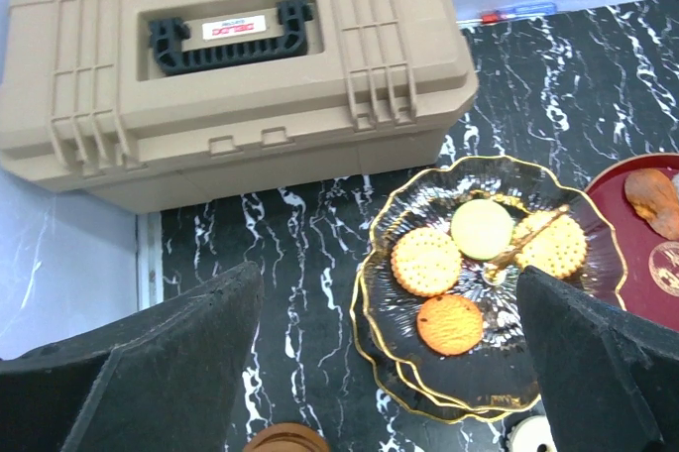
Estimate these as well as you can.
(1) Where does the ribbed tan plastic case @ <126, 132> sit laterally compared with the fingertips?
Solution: 23.1 cm to the left
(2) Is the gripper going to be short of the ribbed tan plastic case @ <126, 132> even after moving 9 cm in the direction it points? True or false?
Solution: true
